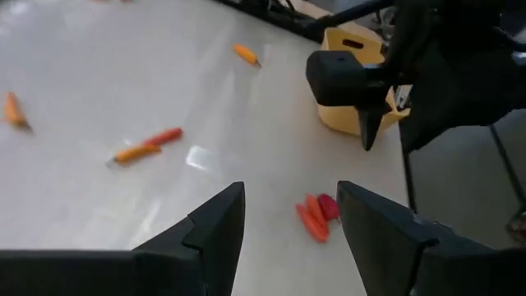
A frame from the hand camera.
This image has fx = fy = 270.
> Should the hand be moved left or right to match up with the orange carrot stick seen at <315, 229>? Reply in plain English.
To bring the tool in line with the orange carrot stick seen at <315, 229>, nudge it right.
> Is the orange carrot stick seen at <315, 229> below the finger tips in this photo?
Yes.
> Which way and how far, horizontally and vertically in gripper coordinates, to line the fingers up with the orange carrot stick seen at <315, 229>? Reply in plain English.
Aligning the claw with the orange carrot stick seen at <315, 229> in the gripper frame takes 5.3 centimetres to the right and 15.6 centimetres down.
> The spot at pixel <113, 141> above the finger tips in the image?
Yes.
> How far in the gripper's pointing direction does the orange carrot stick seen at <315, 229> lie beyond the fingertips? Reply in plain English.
The approach depth from the fingertips to the orange carrot stick seen at <315, 229> is about 18.9 centimetres.
